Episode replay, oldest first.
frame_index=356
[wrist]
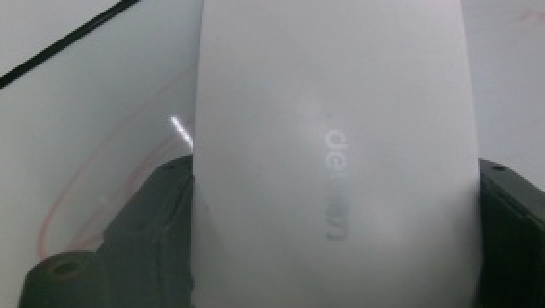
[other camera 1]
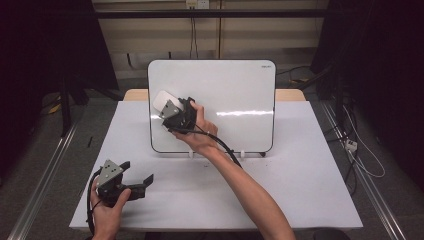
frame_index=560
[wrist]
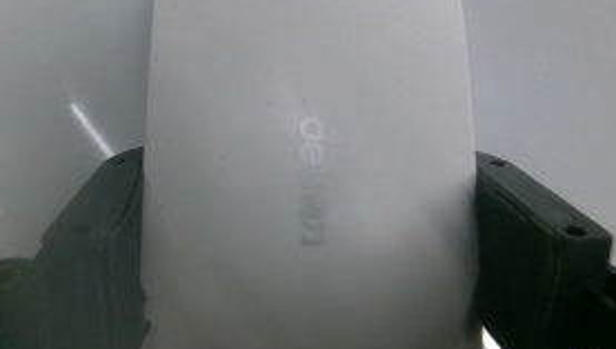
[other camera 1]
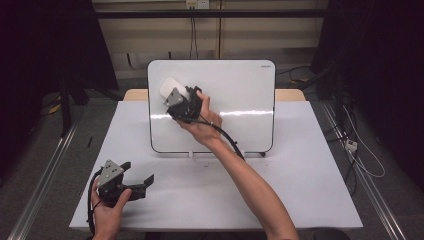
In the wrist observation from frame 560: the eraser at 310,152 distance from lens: 8.6 cm
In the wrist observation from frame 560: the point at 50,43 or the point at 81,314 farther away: the point at 50,43
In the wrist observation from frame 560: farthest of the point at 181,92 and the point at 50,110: the point at 50,110
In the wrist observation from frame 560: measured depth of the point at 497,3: 13.4 cm
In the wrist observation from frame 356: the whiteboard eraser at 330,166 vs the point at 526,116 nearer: the whiteboard eraser at 330,166
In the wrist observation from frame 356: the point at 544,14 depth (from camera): 12.3 cm
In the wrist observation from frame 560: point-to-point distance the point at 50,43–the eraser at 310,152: 7.4 cm
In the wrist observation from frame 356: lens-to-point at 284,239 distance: 8.3 cm
